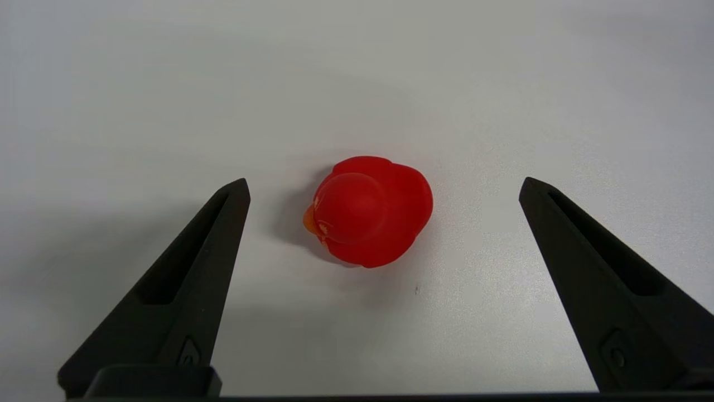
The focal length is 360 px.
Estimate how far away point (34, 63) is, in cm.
17.3
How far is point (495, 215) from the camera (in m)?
0.169
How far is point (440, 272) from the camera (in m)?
0.163
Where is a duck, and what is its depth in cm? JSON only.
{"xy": [368, 214], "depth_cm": 13.0}
